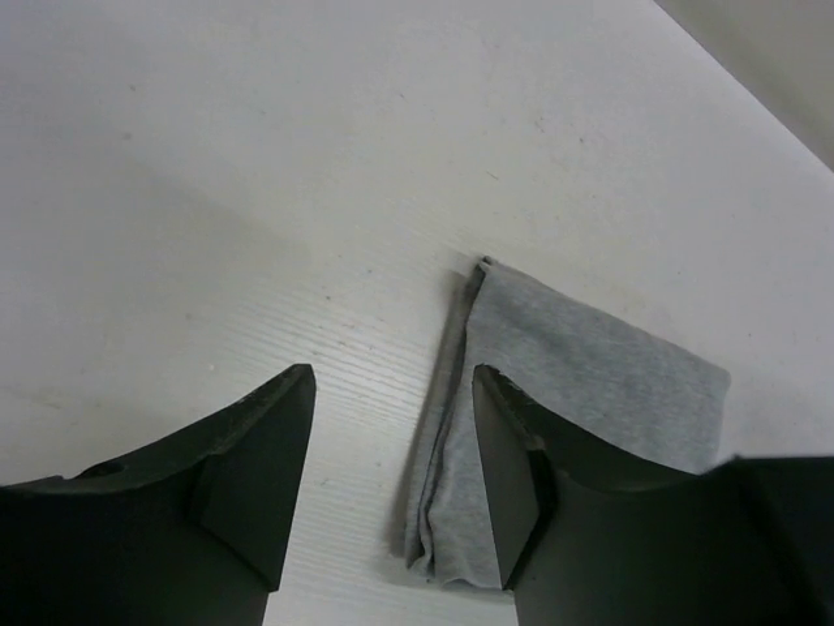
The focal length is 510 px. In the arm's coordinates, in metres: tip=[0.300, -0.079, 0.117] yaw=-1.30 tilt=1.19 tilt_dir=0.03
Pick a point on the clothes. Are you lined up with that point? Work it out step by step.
Clothes: at (587, 378)
Where the gripper would land, going straight down: (283, 403)
Offset right in the image ≈ 0.180 m
Offset up in the image ≈ 0.020 m
Image right, in the arm's axes = (cos(yaw), sin(yaw)) = (cos(-1.30), sin(-1.30)) = (0.267, -0.964)
Image up, in the arm's axes = (-sin(yaw), cos(yaw)) = (0.964, 0.267)
Move = offset right * image right + offset up * image up = 0.180 * (0.267, -0.964) + 0.020 * (0.964, 0.267) = (0.067, -0.168) m
Target = tip + move = (0.300, -0.079) + (0.067, -0.168) = (0.367, -0.247) m
Length of the move = sqrt(0.067^2 + (-0.168)^2) = 0.181 m
Lined up (within 0.02 m)? 0.181 >= 0.02, so no
